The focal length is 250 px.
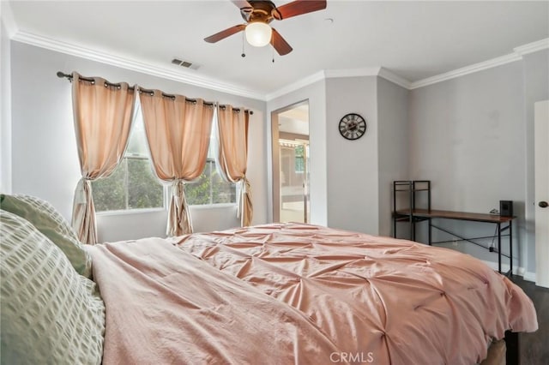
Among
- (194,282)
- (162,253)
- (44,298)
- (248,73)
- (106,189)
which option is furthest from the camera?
(248,73)

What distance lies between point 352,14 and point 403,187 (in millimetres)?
2669

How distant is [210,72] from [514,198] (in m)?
4.38

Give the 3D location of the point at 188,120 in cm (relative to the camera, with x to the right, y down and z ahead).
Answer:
(-126, -91, 369)

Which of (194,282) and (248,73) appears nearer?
(194,282)

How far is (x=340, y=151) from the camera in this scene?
12.3 ft

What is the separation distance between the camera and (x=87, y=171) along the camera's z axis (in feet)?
9.48

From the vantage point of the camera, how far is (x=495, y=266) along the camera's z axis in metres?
3.36

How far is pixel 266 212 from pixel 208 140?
5.58 ft

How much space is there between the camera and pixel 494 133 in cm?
338

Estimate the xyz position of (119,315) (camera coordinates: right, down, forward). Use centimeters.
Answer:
(-50, 43, 82)

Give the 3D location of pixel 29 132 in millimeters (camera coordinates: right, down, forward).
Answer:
(-2594, -532, 2686)

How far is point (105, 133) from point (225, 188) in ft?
6.01

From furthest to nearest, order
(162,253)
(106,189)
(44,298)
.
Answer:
(106,189) → (162,253) → (44,298)

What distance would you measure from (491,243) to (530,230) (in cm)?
44

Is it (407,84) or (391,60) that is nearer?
(391,60)

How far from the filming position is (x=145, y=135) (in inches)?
131

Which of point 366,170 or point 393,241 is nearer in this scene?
point 393,241

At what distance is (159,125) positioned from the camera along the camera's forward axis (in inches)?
134

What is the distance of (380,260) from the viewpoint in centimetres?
132

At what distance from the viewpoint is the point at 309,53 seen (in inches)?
125

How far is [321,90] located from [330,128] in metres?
0.60

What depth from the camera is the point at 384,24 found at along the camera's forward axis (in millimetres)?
2600
